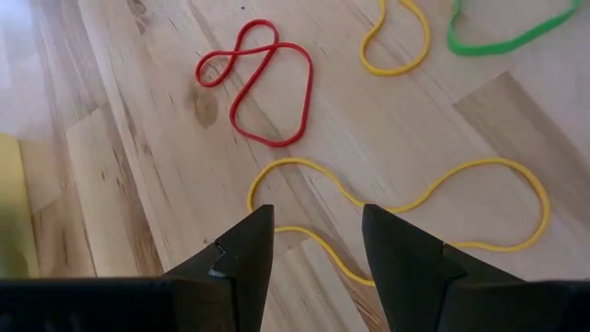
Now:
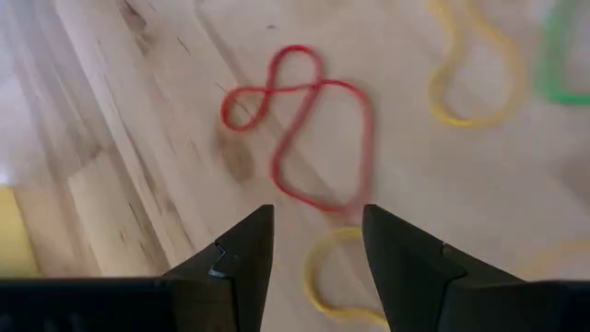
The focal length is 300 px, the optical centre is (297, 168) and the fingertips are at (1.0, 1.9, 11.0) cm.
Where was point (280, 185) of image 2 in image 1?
[237, 127]
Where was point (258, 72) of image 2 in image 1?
[229, 41]
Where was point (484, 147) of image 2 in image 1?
[402, 91]
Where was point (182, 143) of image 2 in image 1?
[163, 98]
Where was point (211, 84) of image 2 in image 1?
[191, 52]
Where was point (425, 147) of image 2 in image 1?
[355, 92]
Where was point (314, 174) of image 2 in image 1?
[265, 117]
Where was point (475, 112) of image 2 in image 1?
[396, 64]
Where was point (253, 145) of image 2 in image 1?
[219, 96]
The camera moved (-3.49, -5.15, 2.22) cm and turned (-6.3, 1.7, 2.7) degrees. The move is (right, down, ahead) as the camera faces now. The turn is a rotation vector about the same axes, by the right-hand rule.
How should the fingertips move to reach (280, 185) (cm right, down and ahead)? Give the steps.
Match in image 1: (237, 127)
Lens distortion: small
Without the rotation = (237, 127) rotated by (6.3, -1.7, -2.7) degrees = (224, 96)
Parallax in y = 96 − 185 = -89 px
Pixels from centre = 96 − 168 = -72 px
Depth = (focal length × move down − pixels from centre × move ahead) / parallax = (300 × (-5.15) − (-72) × 2.22) / (-89) = (-1545 − (-159.84)) / (-89) = -1385.16 / (-89) = 15.6 cm
Right of the camera = (x − centre x) × depth / focal length = (280 − 297) × 15.6 / 300 = -0.9 cm
Down from the camera = (y − centre y) × depth / focal length = (185 − 168) × 15.6 / 300 = 0.9 cm
From the fingertips = (right, down, depth) − fingertips = (-0.9, 0.9, 15.6) − (1.0, 1.9, 11.0) = (-1.9, -1.0, 4.6) cm
Would the fingertips close on that exact spot? no
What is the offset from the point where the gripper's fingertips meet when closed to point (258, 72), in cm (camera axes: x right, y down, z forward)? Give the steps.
Match in image 1: (229, 41)
Lens distortion: small
Without the rotation = (229, 41) rotated by (6.3, -1.7, -2.7) degrees = (208, 3)
Parallax in y = 3 − 72 = -69 px
Pixels from centre = 3 − 168 = -165 px
Depth = (focal length × move down − pixels from centre × move ahead) / parallax = (300 × (-5.15) − (-165) × 2.22) / (-69) = (-1545 − (-366.3)) / (-69) = -1178.7 / (-69) = 17.1 cm
Right of the camera = (x − centre x) × depth / focal length = (258 − 297) × 17.1 / 300 = -2.2 cm
Down from the camera = (y − centre y) × depth / focal length = (72 − 168) × 17.1 / 300 = -5.5 cm
From the fingertips = (right, down, depth) − fingertips = (-2.2, -5.5, 17.1) − (1.0, 1.9, 11.0) = (-3.2, -7.4, 6.1) cm
Would the fingertips close on that exact spot? no
